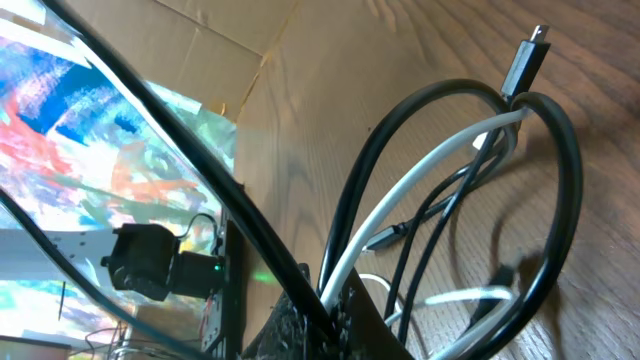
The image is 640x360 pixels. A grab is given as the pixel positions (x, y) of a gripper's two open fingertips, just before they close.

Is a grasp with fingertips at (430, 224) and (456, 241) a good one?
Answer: Yes

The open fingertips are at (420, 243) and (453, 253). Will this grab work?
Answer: Yes

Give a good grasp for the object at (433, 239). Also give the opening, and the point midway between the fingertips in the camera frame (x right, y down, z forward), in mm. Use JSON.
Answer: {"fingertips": [[426, 225], [459, 244]], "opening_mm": 29, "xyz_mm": [78, 35, 202]}

